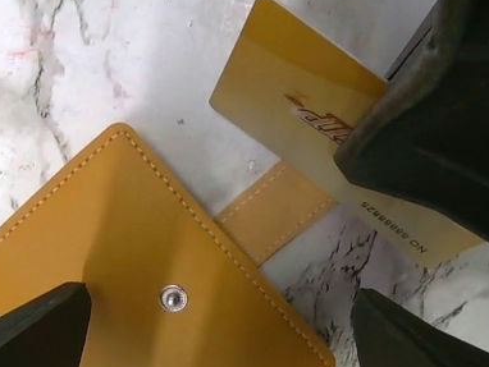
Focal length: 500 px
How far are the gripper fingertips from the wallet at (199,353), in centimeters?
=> 2.4 cm.
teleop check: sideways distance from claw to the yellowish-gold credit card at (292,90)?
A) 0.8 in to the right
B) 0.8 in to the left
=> A)
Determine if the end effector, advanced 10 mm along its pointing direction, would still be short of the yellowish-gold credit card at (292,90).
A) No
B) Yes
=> B)
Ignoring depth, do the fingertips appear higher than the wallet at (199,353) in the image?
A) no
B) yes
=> B)
